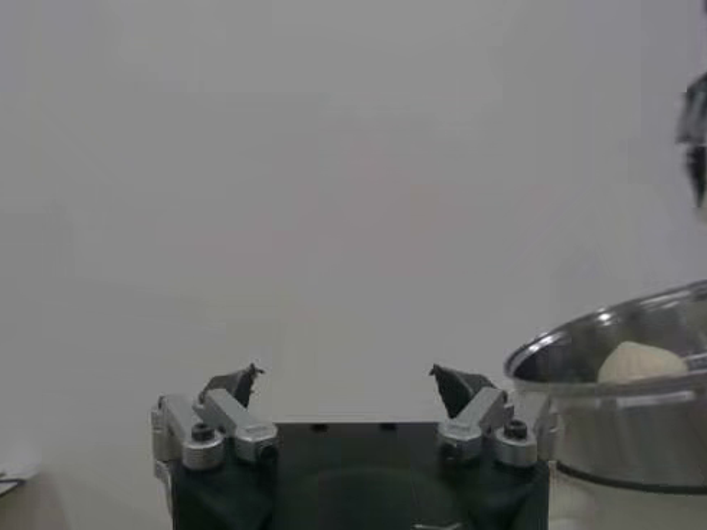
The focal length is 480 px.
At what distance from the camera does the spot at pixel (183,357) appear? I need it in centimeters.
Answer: 69.6
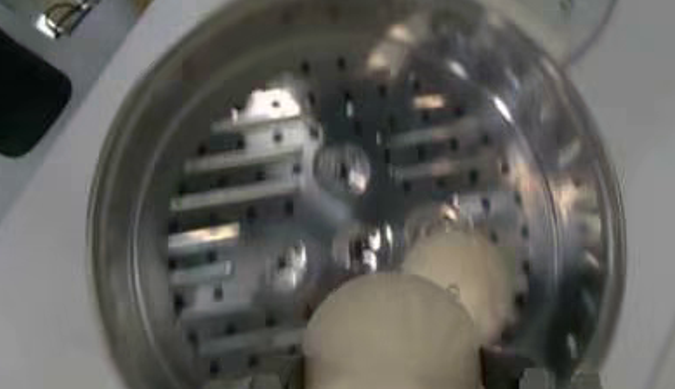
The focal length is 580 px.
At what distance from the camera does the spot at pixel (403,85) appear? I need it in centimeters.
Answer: 39.8
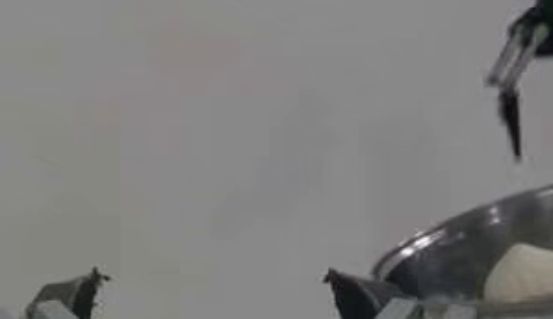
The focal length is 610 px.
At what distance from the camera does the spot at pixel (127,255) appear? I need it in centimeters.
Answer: 69.7
